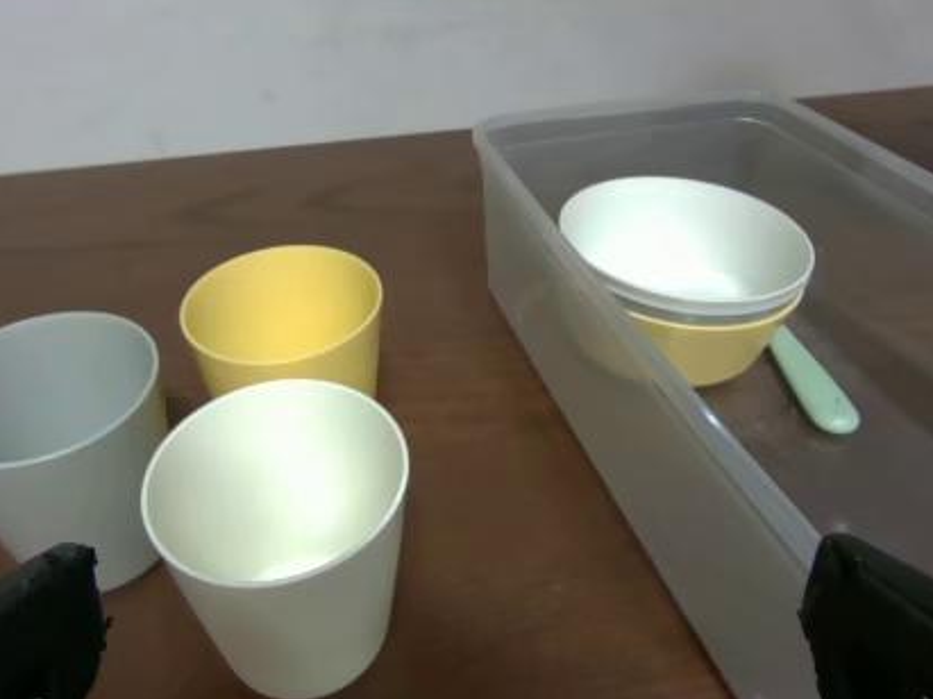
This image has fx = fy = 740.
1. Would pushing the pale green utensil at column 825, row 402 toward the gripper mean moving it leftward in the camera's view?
yes
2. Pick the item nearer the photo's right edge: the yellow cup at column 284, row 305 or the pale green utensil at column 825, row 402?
the pale green utensil
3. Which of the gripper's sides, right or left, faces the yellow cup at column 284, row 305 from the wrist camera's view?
left
